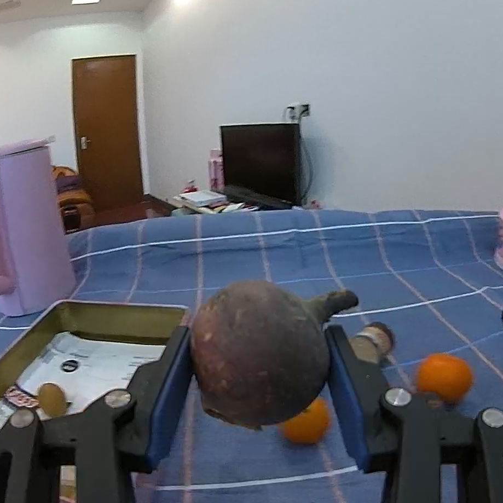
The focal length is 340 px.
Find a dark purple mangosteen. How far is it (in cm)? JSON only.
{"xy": [262, 354], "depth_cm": 8.8}
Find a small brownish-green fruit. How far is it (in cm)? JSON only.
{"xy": [52, 399], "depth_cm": 20.2}
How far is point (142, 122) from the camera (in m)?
4.086
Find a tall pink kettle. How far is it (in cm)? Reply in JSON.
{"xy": [10, 231], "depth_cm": 32.0}
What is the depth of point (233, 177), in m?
2.215
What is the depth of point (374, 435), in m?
0.067
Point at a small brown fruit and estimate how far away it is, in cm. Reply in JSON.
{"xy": [371, 340], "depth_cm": 26.1}
